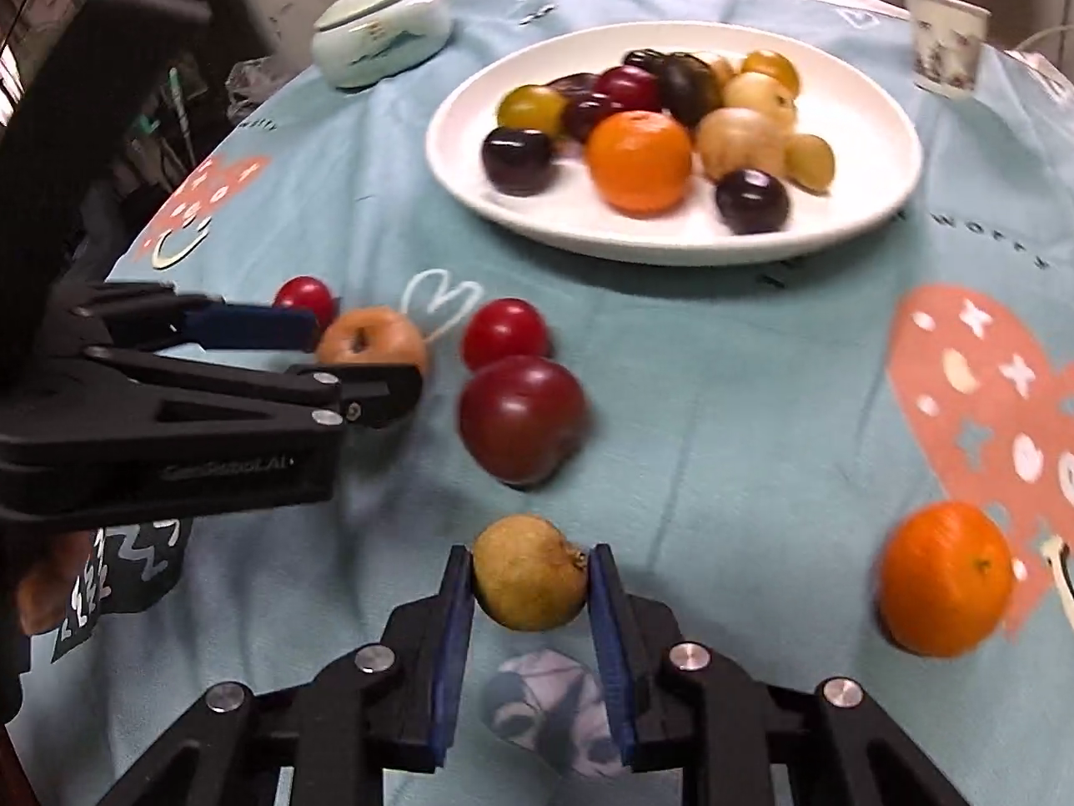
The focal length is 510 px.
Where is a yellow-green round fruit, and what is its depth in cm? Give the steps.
Location: (529, 570)
Endpoints: (474, 572), (586, 572)
Size in pixels = 586 - 474 = 112 px
Actual size ≈ 2.5 cm
Distance from the camera = focal length * actual size / size in pixels = 510 * 2.5 / 112 = 11.4 cm
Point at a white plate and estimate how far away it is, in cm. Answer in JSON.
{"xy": [843, 107], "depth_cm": 20.8}
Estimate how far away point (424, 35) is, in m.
0.350
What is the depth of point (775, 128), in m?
0.178
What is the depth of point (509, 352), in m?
0.169
